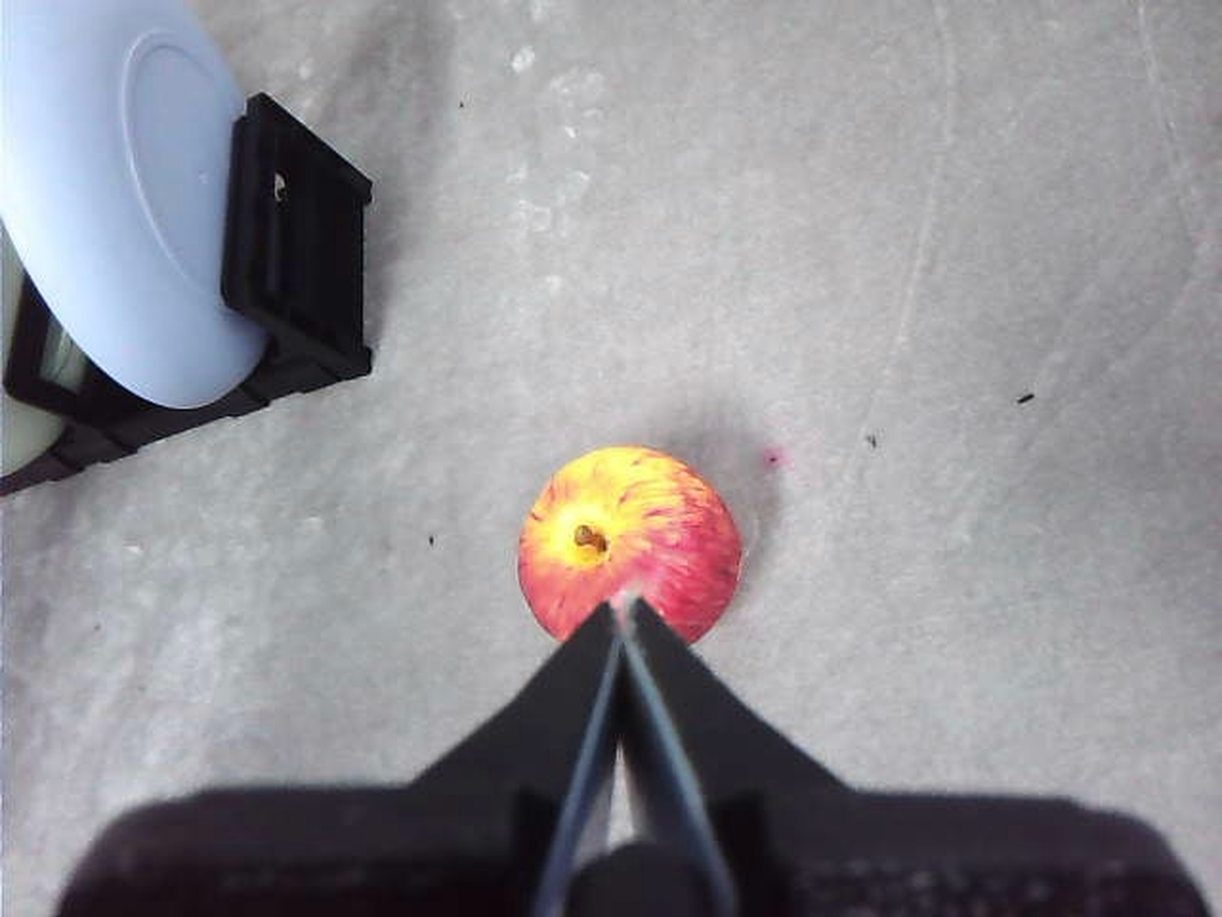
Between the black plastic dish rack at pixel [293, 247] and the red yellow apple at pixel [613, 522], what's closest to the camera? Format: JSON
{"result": "red yellow apple"}

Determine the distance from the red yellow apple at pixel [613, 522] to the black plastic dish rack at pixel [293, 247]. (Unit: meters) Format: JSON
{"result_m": 0.248}

